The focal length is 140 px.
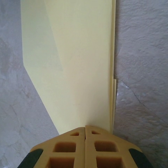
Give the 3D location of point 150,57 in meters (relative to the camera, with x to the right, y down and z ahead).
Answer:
(0.031, -0.012, 0.064)

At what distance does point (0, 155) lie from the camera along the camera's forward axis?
0.22 metres

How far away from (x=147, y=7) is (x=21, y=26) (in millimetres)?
114

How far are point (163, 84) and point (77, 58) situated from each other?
53mm

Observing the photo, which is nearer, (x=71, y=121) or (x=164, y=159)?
(x=164, y=159)

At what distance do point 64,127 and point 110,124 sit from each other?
0.142 feet

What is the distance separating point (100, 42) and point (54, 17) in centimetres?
4.5

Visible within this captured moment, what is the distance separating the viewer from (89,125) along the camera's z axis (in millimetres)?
92

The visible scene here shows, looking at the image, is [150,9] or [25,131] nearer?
[150,9]

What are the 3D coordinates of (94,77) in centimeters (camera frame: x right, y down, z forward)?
(0.6, -0.4, 8.4)

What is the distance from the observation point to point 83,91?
92 millimetres

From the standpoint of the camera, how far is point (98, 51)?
0.08 meters

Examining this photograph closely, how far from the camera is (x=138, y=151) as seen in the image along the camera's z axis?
2.43 inches

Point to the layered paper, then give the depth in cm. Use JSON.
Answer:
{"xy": [79, 70], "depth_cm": 9.1}

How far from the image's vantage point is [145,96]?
6.7 centimetres

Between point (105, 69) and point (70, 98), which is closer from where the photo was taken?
point (105, 69)

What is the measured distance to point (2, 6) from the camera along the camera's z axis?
15.2 centimetres

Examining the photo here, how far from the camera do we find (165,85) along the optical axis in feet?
0.20
